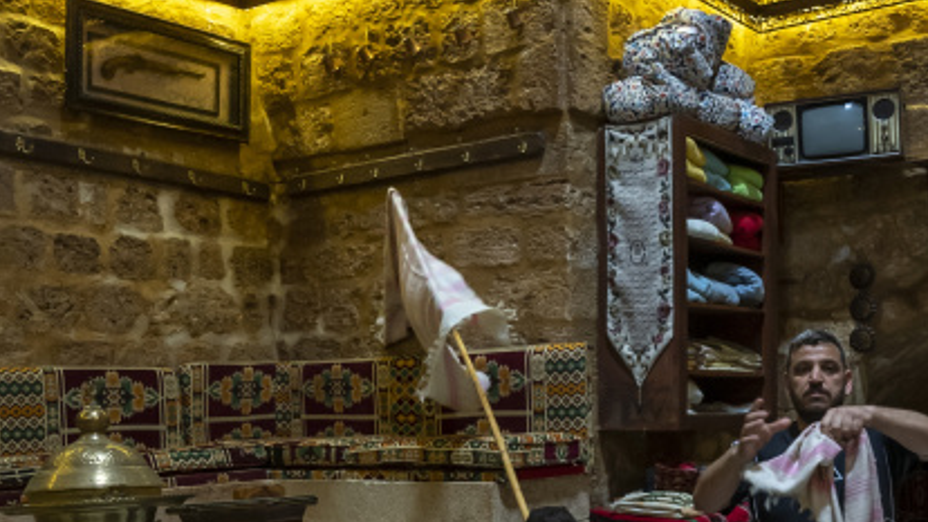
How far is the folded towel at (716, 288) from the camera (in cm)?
466.0
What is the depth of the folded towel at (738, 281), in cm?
491.0
